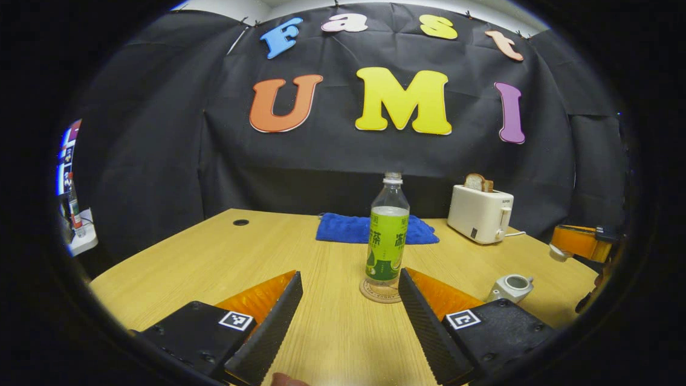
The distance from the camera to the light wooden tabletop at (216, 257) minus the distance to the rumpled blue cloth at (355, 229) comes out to -21 centimetres.
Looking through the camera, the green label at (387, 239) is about 25 centimetres away.
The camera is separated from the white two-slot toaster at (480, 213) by 41 centimetres.
